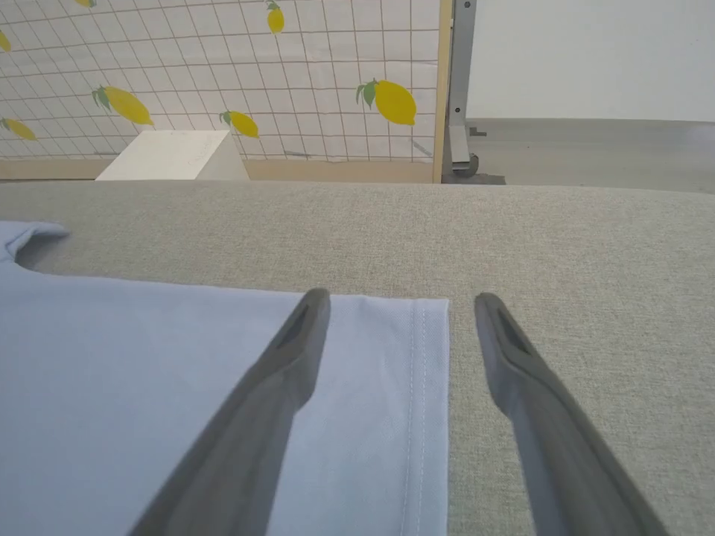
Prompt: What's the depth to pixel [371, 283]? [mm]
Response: 234 mm

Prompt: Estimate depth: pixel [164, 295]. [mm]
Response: 244 mm

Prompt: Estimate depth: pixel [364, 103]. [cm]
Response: 74.0 cm

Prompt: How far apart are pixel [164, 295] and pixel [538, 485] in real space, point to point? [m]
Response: 0.239 m

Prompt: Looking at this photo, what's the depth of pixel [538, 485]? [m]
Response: 0.064 m

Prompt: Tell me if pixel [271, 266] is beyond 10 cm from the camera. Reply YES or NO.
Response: YES

